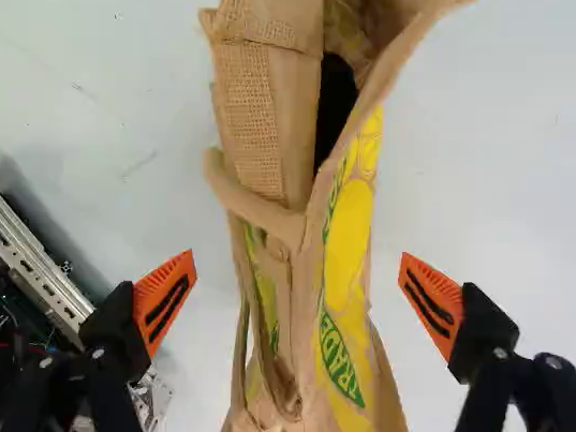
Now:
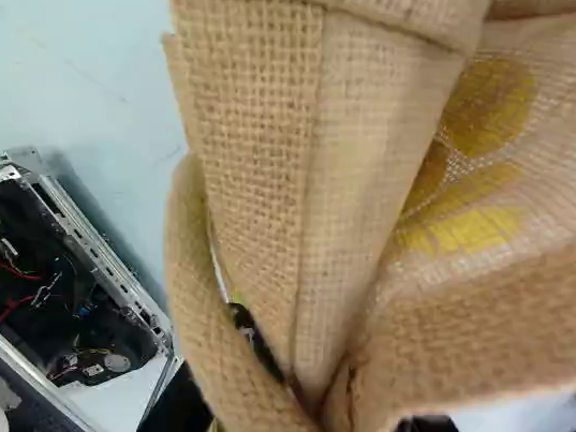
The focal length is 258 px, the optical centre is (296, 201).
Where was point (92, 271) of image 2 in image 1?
[47, 313]
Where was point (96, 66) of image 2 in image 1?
[37, 42]
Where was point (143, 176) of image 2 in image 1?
[110, 189]
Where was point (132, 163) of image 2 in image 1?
[95, 173]
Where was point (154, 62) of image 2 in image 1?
[114, 33]
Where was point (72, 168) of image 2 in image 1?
[23, 178]
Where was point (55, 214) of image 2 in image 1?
out of view
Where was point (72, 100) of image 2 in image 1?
[13, 89]
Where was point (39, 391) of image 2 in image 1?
out of view
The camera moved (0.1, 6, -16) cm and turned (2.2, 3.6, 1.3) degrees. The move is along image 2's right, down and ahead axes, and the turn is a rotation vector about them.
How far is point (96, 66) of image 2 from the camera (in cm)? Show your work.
Match in image 1: (37, 42)
Lens distortion: too large to triangulate
Depth ≈ 48.9 cm
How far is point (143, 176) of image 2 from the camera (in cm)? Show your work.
Match in image 1: (110, 189)
Lens distortion: small
With the camera's turn undone = (110, 189) rotated by (-2.2, -3.6, -1.3) degrees = (84, 203)
Disparity in x = 84 − 143 = -59 px
Pixels from centre = 84 − 296 = -212 px
Depth = (focal length × move right − pixels from centre × move ahead) ÷ disparity = (258 × 0.1 − (-212) × (-16)) ÷ (-59) = (25.8 − 3392) ÷ (-59) = -3366.2 ÷ (-59) = 57.1 cm
